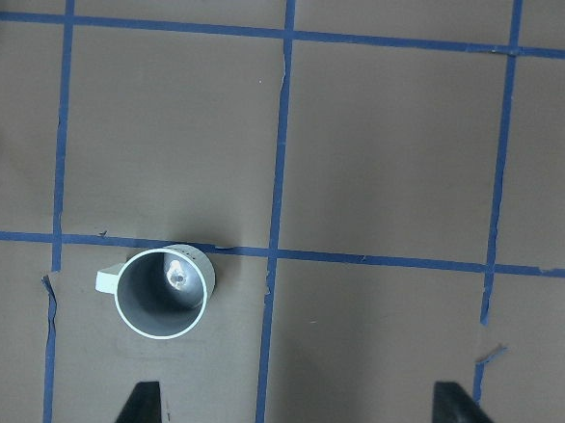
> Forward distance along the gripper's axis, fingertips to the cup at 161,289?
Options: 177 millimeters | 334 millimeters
334 millimeters
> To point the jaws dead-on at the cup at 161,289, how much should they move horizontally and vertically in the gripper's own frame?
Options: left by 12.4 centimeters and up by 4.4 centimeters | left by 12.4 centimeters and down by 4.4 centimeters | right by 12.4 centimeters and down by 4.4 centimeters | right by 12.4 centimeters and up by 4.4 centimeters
left by 12.4 centimeters and down by 4.4 centimeters
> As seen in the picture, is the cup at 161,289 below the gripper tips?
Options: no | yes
no
